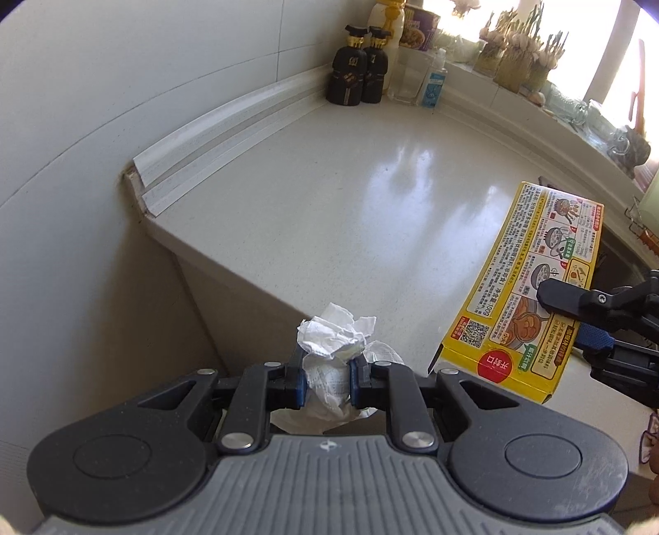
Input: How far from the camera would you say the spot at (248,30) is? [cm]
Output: Estimated at 22.9 centimeters.
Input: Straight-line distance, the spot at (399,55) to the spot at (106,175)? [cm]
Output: Roughly 52.1 centimeters.
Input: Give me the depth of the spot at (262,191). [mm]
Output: It's 294 millimeters away.
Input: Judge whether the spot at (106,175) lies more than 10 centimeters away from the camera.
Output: yes
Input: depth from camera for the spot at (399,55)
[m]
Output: Roughly 0.435 meters.
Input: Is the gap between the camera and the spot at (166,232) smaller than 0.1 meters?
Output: no
